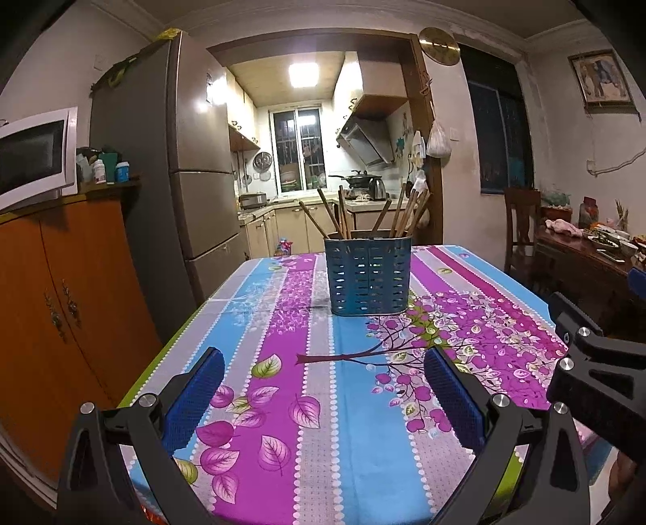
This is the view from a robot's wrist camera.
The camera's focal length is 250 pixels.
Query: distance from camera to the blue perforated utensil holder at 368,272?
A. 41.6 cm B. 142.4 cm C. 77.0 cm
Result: A
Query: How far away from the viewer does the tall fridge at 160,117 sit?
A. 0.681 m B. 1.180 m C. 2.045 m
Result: A
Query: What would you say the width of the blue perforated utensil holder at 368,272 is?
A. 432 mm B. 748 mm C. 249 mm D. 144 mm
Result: D
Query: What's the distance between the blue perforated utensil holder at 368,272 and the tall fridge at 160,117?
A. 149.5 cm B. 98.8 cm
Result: B
